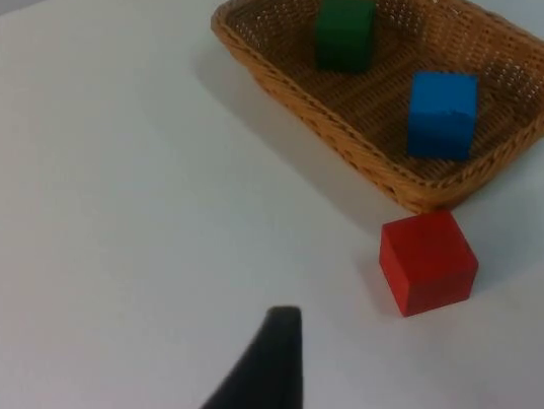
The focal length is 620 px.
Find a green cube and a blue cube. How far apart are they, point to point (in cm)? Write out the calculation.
Green cube: at (345, 18), depth: about 54.9 cm
Blue cube: at (445, 98), depth: about 47.7 cm
Difference across the image: about 10.8 cm
Depth difference = 54.9 - 47.7 = 7.2 cm
Distance = sqrt(difference across the image^2 + depth difference^2) = sqrt(10.8^2 + 7.2^2) = 13.0 cm
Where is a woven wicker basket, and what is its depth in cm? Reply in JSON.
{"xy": [426, 27], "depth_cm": 58.5}
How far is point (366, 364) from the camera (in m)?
0.407
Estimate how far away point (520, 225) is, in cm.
47.6
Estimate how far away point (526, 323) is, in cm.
42.4
